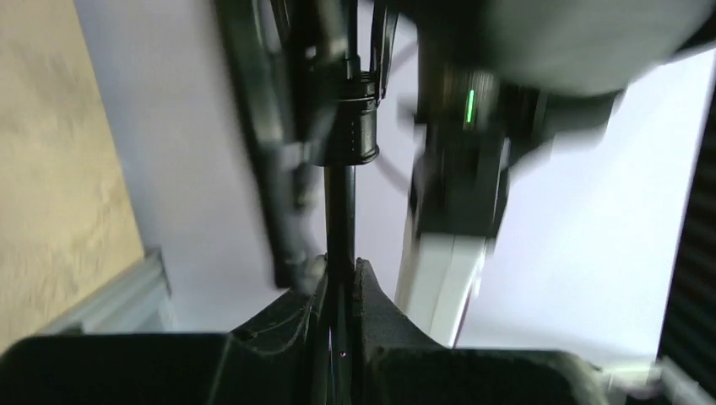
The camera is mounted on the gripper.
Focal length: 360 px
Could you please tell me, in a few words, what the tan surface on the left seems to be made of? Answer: Possibly wood
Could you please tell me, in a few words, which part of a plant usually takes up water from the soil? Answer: The roots
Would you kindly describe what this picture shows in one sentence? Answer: A thin black rod with a collar around it stands between dark gripper fingers, with blurry black and white equipment and a pale wall behind.
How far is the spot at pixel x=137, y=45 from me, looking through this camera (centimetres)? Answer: 55.0
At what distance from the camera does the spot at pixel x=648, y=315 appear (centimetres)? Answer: 65.8
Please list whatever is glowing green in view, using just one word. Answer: Light
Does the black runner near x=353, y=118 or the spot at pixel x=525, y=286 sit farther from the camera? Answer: spot at pixel x=525, y=286
